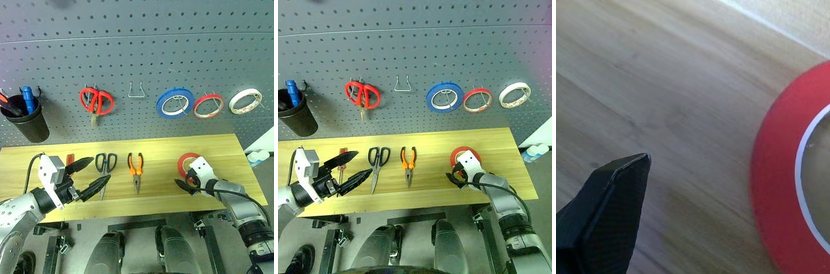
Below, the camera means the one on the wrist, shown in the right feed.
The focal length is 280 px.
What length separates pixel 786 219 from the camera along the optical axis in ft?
0.35

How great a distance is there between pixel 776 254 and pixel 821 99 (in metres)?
0.07

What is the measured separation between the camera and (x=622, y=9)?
6.32 inches

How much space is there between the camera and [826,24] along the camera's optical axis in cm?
14.6

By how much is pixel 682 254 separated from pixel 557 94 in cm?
10.0

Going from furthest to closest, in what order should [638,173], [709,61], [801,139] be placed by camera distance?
[709,61]
[801,139]
[638,173]

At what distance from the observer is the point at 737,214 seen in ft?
0.40

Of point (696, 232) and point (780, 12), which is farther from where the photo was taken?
point (780, 12)

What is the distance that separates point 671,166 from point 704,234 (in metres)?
0.03

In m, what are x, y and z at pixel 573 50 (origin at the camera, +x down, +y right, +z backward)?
(-0.046, -0.063, -0.155)

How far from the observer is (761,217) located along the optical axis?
109 mm

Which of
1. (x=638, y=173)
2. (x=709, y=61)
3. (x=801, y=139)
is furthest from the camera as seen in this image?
(x=709, y=61)

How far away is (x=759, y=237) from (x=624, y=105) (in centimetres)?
8.8

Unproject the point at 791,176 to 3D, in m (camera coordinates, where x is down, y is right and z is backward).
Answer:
(0.016, 0.040, -0.112)

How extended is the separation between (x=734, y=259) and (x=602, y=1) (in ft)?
0.50

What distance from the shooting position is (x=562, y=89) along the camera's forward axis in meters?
0.15

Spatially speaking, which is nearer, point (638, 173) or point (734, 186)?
point (638, 173)

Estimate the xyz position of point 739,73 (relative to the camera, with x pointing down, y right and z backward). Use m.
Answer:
(-0.032, 0.024, -0.143)

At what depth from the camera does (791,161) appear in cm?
11.4

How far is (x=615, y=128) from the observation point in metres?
0.14

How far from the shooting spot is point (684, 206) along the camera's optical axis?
124 mm

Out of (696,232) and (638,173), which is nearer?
(638,173)

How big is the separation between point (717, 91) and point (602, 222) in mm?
92
